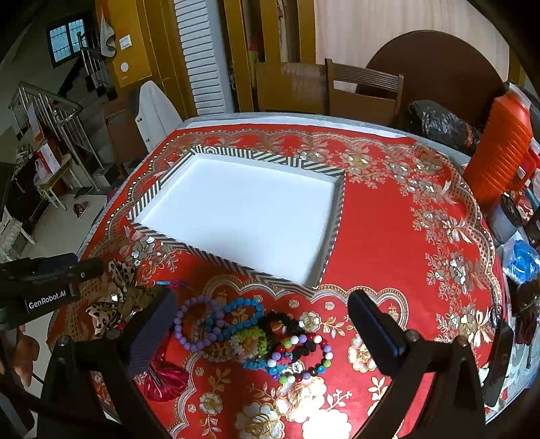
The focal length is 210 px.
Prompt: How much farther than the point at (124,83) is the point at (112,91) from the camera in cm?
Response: about 118.6 centimeters

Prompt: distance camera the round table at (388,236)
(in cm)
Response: about 28.6 centimeters

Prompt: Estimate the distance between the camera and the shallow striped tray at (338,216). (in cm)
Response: about 28.2 centimeters

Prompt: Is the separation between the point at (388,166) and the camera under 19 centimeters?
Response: no

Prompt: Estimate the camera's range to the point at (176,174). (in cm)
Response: about 40.3 centimeters

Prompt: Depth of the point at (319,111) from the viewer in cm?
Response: about 88.6 centimeters

